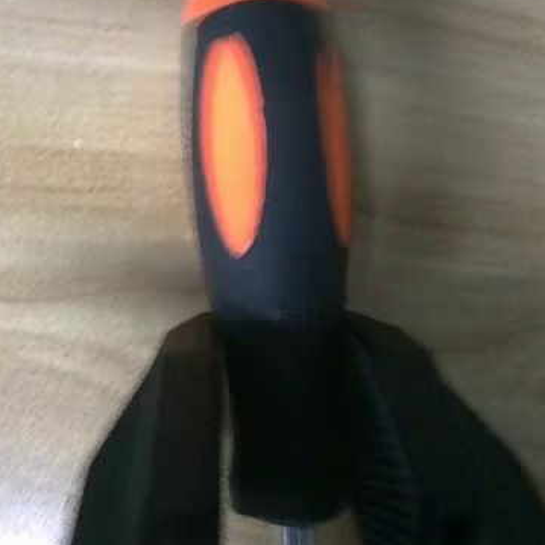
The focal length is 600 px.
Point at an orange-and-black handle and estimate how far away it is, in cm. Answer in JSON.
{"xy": [264, 93], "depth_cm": 8.5}
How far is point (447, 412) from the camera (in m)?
0.07
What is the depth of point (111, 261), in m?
0.11
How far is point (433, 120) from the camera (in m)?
0.12
